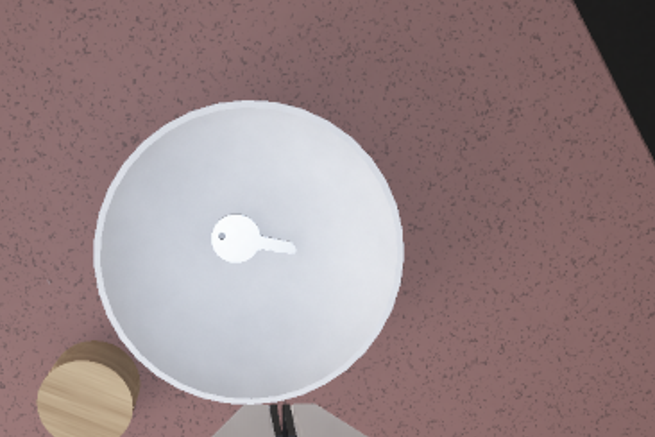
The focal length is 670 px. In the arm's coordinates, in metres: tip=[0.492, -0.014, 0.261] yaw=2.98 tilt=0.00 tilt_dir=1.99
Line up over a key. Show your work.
Key: at (244, 239)
Spot straight below the gripper: (247, 239)
Error right in the picture ≈ -0.002 m
Error up in the picture ≈ 0.001 m
Picture right, in the arm's axes = (cos(yaw), sin(yaw)) = (cos(2.98), sin(2.98)) = (-0.987, 0.161)
Picture up, in the arm's axes = (-sin(yaw), cos(yaw)) = (-0.161, -0.987)
Move = error right × picture right + error up × picture up = -0.002 × (-0.987, 0.161) + 0.001 × (-0.161, -0.987) = (0.002, -0.001) m
Target = tip + move = (0.492, -0.014) + (0.002, -0.001) = (0.494, -0.015) m
Length of the move = √(0.002² + (-0.001)²) = 0.002 m
Lined up already (within 0.02 m)? 0.002 < 0.02, so yes
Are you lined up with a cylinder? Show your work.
Cylinder: at (90, 394)
Spot straight below the gripper: (247, 239)
Error right in the picture ≈ -0.081 m
Error up in the picture ≈ -0.075 m
Picture right, in the arm's axes = (cos(yaw), sin(yaw)) = (cos(2.98), sin(2.98)) = (-0.987, 0.161)
Picture up, in the arm's axes = (-sin(yaw), cos(yaw)) = (-0.161, -0.987)
Move = error right × picture right + error up × picture up = -0.081 × (-0.987, 0.161) + (-0.075) × (-0.161, -0.987) = (0.092, 0.061) m
Target = tip + move = (0.492, -0.014) + (0.092, 0.061) = (0.584, 0.047) m
Length of the move = √(0.092² + 0.061²) = 0.110 m
Lined up (within 0.02 m)? 0.110 ≥ 0.02, so no
